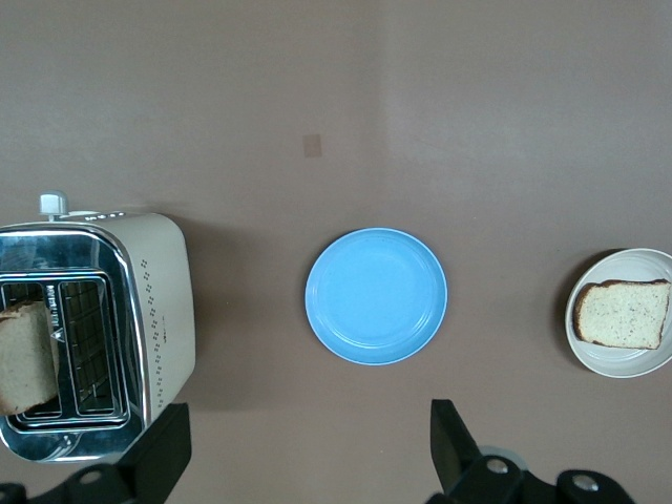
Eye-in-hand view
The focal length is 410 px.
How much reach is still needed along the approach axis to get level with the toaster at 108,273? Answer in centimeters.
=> about 22.4 cm
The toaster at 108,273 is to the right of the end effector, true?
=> no
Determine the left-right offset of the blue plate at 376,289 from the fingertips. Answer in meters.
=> right by 0.062 m
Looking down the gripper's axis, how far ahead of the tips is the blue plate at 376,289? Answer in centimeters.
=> about 41.5 cm
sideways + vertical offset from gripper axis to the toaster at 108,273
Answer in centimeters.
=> left by 21.0 cm, up by 2.6 cm
